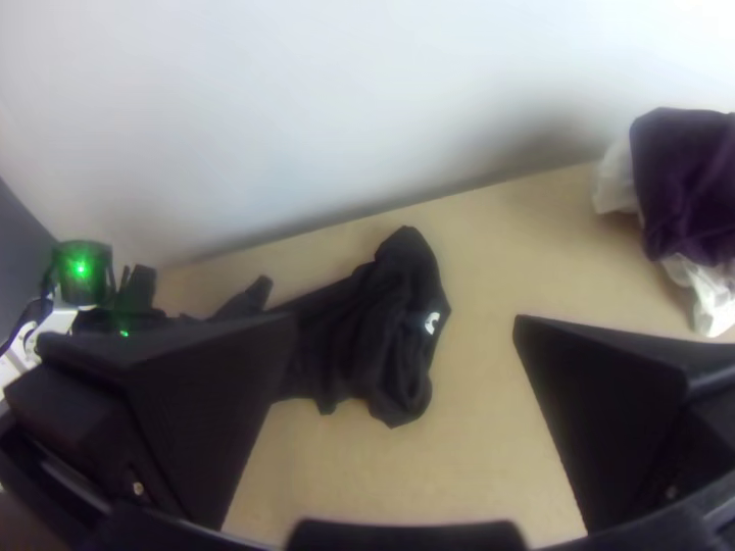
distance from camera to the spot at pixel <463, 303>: 42.5cm.
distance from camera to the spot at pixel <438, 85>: 49.9cm.
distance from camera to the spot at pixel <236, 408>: 7.7cm.
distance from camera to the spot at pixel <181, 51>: 47.6cm.
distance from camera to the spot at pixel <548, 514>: 24.7cm.
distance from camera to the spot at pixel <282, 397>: 46.9cm.
